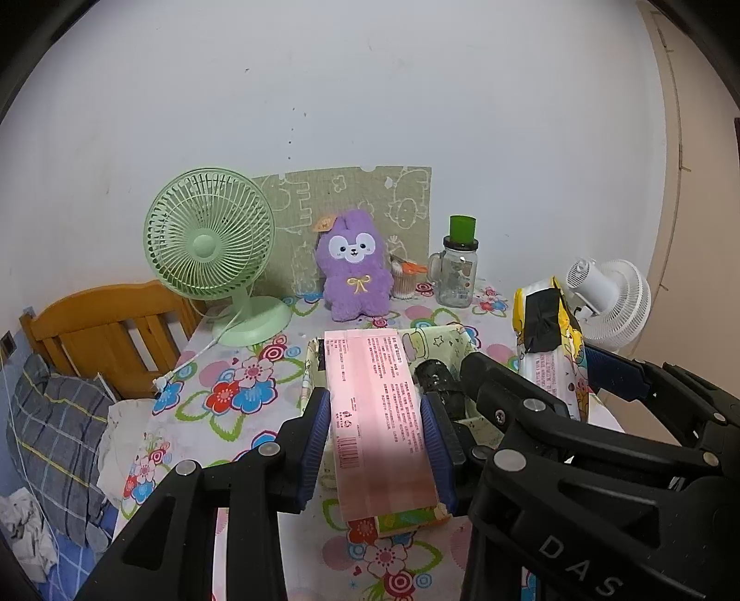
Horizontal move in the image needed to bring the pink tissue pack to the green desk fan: left.
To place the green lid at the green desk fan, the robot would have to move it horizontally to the left in the image.
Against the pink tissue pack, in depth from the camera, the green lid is farther.
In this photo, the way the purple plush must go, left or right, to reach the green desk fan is left.
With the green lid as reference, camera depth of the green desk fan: closer.
